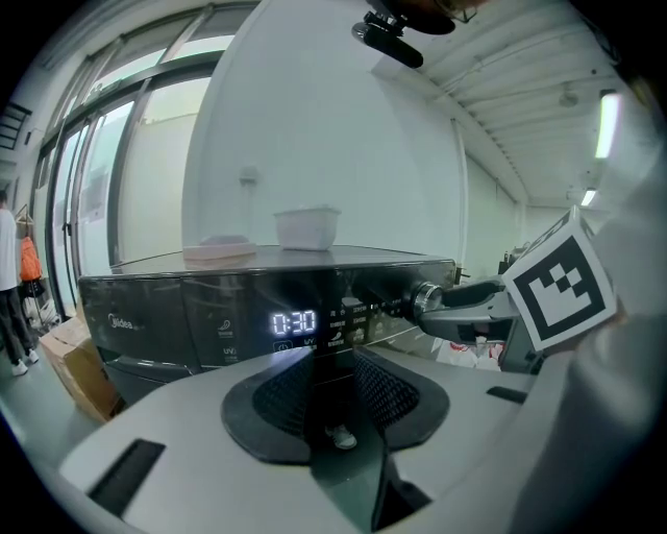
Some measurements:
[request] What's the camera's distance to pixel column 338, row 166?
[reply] ~0.886 m
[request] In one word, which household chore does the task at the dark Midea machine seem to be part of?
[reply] laundry
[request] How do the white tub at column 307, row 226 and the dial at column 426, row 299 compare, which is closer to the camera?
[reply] The dial
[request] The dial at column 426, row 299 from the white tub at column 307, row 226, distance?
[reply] ~0.259 m
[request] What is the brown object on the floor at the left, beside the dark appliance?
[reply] a cardboard box
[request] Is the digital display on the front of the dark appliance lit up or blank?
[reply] lit up
